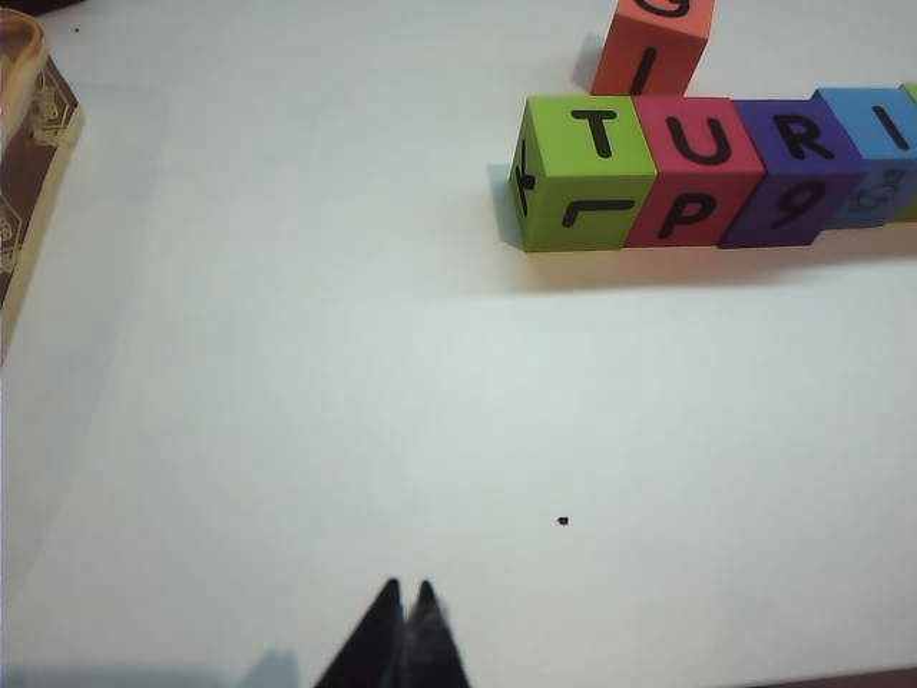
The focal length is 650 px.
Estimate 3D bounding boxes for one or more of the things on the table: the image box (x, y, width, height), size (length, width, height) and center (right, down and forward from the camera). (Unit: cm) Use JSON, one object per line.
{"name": "green letter block", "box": [510, 96, 146, 155], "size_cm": [5.2, 5.0, 5.1], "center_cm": [5.4, -7.7, 30.7]}

